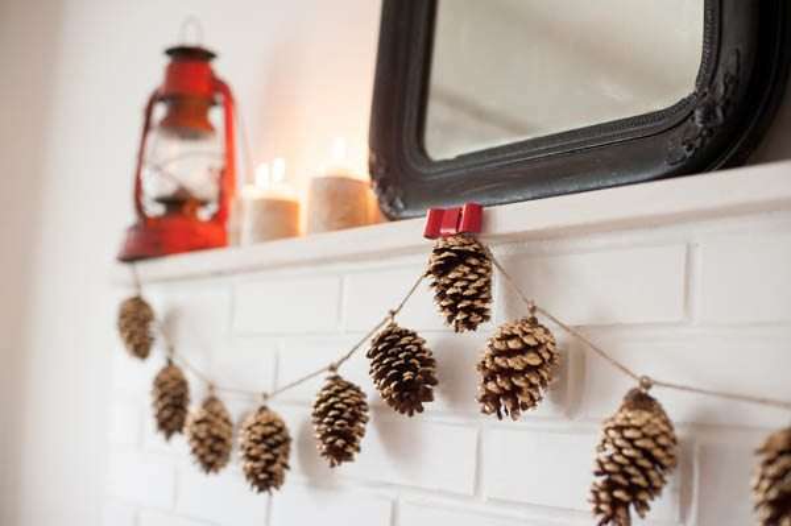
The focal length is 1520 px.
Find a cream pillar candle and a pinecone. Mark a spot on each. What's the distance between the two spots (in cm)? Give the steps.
Cream pillar candle: pixel (338, 197), depth ≈ 163.0 cm
Pinecone: pixel (517, 368), depth ≈ 136.8 cm
Gap in the image plane ≈ 23.8 cm
Depth gap = 163.0 - 136.8 = 26.2 cm
Distance = √(gap in the image plane² + depth gap²) = √(23.8² + 26.2²) = 35.4 cm
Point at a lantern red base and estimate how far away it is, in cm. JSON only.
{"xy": [170, 237], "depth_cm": 185.0}
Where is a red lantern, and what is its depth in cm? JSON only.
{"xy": [185, 162], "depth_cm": 188.1}
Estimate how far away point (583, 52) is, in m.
1.457
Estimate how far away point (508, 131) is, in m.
1.507
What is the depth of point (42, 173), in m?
2.369
